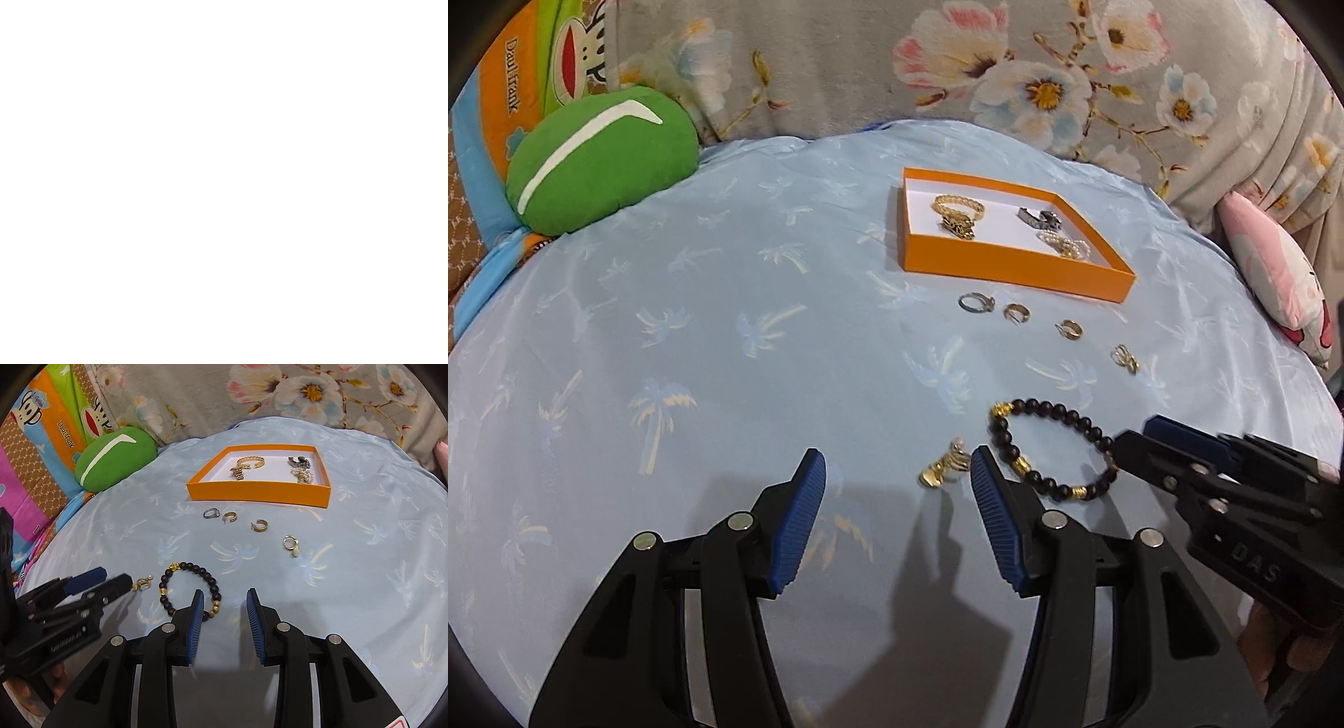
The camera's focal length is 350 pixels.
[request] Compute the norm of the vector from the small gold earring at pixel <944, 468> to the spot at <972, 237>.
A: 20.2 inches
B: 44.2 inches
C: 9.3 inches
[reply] C
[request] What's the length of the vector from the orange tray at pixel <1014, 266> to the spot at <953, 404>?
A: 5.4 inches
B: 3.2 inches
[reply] A
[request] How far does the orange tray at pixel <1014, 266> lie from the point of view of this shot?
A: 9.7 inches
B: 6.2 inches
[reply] A
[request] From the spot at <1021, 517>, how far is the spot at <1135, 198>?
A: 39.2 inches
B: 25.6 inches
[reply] B
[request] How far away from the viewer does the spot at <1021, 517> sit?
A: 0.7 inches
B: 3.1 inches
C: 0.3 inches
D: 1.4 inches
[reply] B
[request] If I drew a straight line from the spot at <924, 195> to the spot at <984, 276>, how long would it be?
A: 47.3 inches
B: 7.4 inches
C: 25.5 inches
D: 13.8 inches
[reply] B
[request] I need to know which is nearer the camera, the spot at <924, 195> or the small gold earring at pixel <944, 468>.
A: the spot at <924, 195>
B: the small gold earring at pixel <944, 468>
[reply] B
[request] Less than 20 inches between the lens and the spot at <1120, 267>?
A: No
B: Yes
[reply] B
